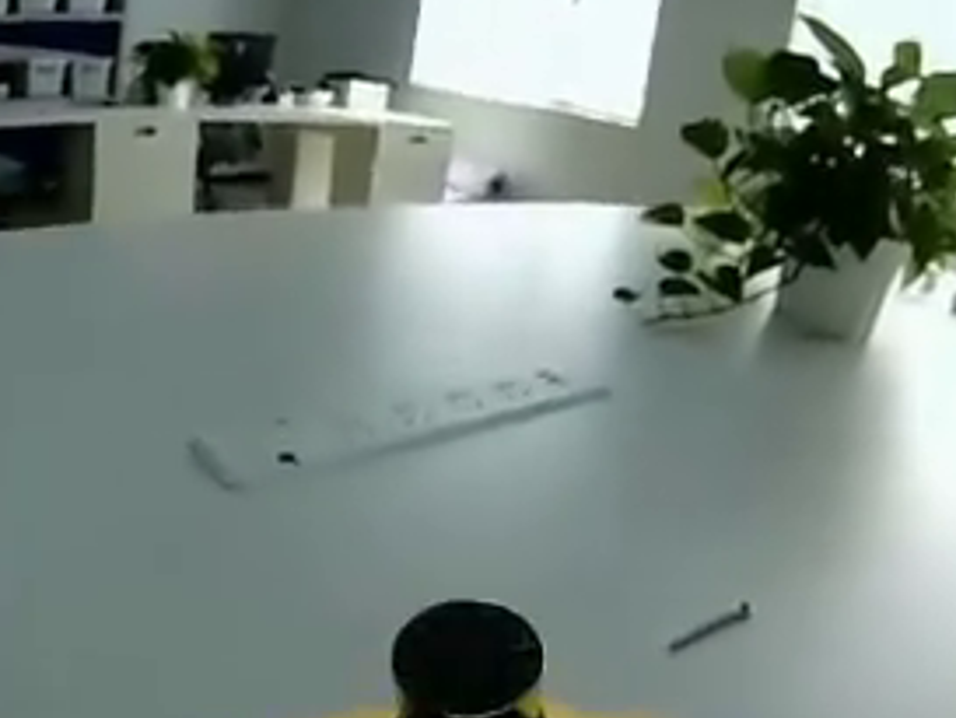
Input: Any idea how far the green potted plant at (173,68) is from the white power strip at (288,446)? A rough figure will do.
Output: About 3063 millimetres
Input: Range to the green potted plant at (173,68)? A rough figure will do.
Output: About 2863 millimetres
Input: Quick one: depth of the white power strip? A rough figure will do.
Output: About 403 millimetres
